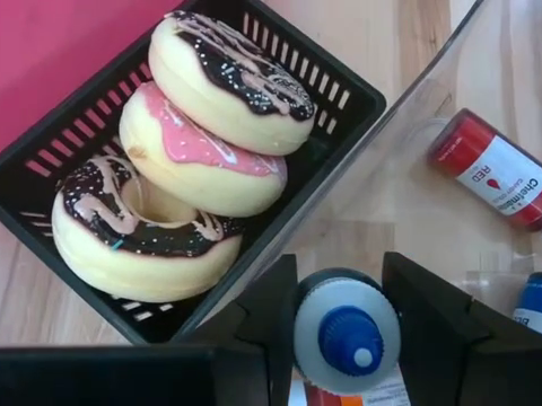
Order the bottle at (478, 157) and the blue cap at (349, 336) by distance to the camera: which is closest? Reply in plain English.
The blue cap is closer to the camera.
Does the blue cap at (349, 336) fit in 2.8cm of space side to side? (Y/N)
Y
